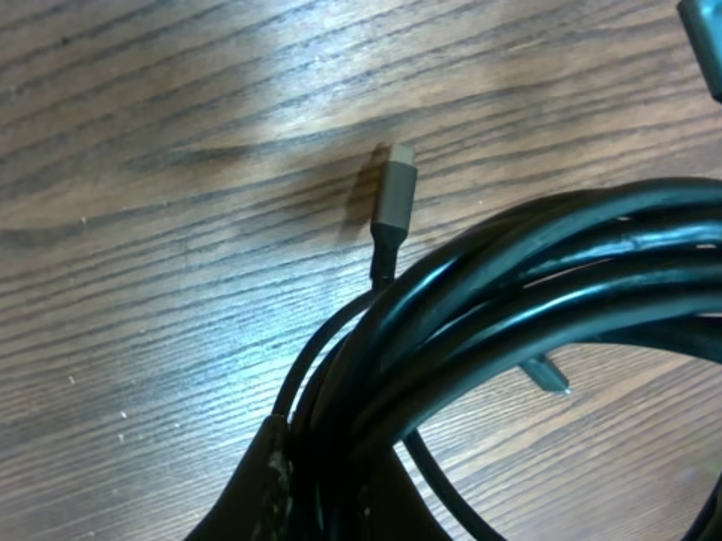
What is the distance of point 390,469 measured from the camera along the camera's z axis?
0.071 meters

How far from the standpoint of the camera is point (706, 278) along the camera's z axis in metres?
0.076

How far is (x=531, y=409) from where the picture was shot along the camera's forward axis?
0.766 feet

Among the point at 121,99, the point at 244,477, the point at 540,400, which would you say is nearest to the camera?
the point at 244,477

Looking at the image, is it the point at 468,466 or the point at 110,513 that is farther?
the point at 468,466

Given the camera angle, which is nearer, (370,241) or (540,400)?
(370,241)

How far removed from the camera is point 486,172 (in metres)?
0.173

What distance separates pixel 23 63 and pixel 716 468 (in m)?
0.392

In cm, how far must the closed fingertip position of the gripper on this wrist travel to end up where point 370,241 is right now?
8.9

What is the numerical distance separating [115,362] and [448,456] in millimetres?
154

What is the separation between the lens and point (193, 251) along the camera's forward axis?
0.155 m

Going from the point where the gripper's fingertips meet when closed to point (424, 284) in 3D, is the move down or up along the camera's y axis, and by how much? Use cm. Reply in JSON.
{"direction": "up", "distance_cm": 3.2}

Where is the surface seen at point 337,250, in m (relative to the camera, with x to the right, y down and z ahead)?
(-0.008, -0.007, 0.170)

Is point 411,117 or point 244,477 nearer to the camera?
point 244,477

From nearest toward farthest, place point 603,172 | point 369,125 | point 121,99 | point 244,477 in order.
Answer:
point 244,477, point 121,99, point 369,125, point 603,172

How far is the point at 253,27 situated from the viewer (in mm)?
133

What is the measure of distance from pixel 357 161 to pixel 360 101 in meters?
0.019

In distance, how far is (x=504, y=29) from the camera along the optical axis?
15.4 centimetres

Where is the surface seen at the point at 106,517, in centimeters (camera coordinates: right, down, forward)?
(-10.3, 10.0, 19.1)

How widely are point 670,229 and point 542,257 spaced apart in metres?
0.019

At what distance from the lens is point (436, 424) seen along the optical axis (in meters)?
0.220

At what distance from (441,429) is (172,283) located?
0.135 metres

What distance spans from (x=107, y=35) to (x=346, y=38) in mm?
65

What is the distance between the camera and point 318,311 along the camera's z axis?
0.584 ft

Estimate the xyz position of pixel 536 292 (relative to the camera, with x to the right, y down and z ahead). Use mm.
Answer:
(26, 3, 75)

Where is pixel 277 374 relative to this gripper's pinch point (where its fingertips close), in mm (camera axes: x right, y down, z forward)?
(-26, 6, 89)

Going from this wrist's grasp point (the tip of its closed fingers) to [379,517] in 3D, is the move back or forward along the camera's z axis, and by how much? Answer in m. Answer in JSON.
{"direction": "back", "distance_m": 0.036}
